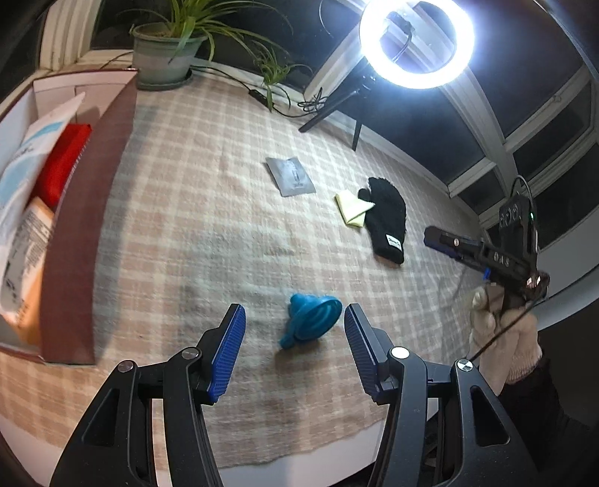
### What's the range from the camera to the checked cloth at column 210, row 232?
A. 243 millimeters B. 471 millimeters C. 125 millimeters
A. 243 millimeters

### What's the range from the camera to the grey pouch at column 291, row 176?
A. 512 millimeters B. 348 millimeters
B. 348 millimeters

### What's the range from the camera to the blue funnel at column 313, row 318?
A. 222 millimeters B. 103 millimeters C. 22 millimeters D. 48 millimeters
A. 222 millimeters

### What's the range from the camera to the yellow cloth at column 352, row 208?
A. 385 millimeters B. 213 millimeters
A. 385 millimeters

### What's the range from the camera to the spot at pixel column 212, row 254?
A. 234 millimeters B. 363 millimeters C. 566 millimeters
A. 234 millimeters

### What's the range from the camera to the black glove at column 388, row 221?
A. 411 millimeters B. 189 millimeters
A. 411 millimeters

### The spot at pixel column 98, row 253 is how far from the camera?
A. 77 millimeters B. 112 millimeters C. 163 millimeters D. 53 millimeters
C. 163 millimeters

